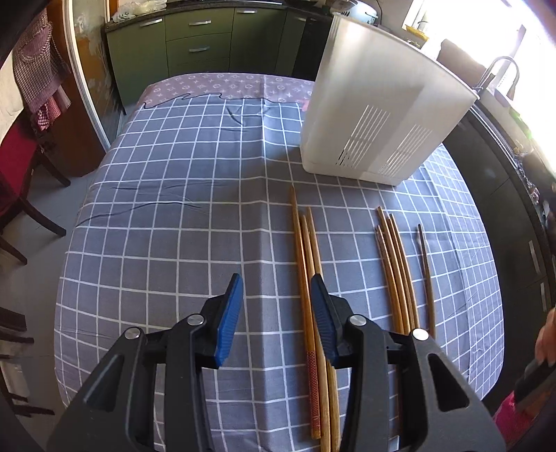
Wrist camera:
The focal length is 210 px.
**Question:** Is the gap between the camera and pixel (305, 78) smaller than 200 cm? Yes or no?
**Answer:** Yes

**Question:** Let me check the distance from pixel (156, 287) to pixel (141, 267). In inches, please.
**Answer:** About 0.9 in

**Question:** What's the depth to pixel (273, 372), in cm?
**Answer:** About 13.0 cm

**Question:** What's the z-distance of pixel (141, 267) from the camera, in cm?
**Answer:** About 14.8 cm

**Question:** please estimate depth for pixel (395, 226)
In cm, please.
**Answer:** About 20.3 cm

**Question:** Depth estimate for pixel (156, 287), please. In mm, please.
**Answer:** About 144 mm

